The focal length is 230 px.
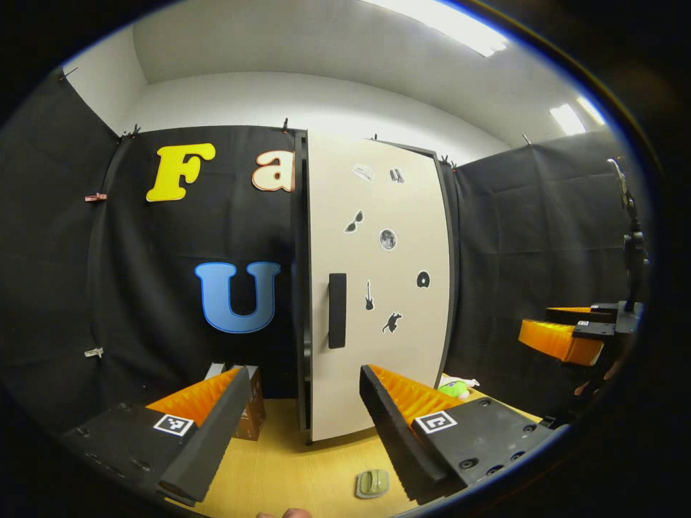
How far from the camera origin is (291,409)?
0.681 m

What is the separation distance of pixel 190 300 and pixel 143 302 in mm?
206

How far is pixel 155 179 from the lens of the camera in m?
0.662

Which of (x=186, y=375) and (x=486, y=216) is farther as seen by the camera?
(x=486, y=216)

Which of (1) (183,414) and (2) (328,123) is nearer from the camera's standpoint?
(1) (183,414)

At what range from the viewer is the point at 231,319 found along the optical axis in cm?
78.9

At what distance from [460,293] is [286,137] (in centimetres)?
134.1

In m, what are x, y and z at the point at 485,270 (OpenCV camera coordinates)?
(0.825, 0.067, 1.164)

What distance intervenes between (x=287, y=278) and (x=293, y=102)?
1075mm

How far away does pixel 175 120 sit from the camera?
27.96 inches

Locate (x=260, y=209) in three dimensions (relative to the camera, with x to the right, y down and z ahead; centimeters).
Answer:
(-33.8, -23.2, 87.0)

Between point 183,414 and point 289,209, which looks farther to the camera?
point 289,209

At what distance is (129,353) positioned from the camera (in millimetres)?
540

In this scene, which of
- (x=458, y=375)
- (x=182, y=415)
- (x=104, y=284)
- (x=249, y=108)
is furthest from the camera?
(x=458, y=375)

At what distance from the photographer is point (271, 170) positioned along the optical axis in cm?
89.5

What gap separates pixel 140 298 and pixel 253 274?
0.486 meters

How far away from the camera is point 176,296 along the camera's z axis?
0.695 m

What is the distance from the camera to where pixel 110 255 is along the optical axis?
53.6cm

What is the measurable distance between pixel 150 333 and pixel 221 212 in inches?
25.29

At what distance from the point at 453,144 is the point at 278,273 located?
1530 mm

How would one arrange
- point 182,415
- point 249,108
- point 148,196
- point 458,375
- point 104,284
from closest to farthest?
1. point 182,415
2. point 104,284
3. point 148,196
4. point 249,108
5. point 458,375

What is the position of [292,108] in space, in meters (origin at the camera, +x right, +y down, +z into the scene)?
(-0.233, -0.923, 0.964)

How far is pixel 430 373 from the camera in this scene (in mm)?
512
